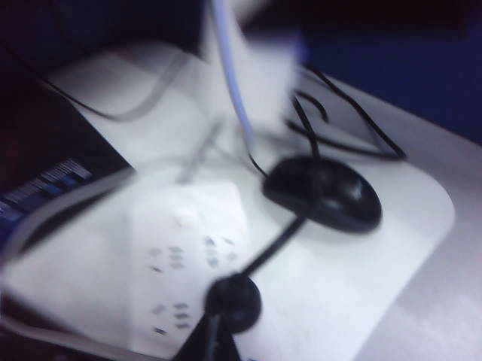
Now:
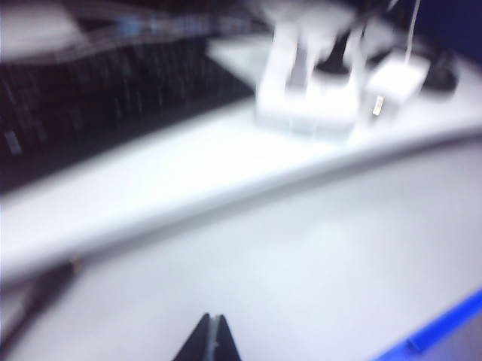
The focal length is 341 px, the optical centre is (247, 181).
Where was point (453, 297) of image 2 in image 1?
out of view
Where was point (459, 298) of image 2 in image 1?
out of view
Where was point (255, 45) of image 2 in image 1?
[100, 227]
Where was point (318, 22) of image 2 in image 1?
[180, 127]
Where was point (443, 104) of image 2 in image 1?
[370, 258]
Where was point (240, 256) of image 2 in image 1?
out of view
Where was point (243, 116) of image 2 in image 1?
out of view
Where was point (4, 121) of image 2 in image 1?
out of view
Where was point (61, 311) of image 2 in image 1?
out of view
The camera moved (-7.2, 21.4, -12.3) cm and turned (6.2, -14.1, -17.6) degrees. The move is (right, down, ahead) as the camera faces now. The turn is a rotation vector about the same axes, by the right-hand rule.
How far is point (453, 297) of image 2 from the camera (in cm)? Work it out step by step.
Match in image 1: out of view, so can't triangulate
Estimated depth ≈ 26.2 cm
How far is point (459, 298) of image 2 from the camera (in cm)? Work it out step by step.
Match in image 1: out of view, so can't triangulate
Estimated depth ≈ 26.2 cm
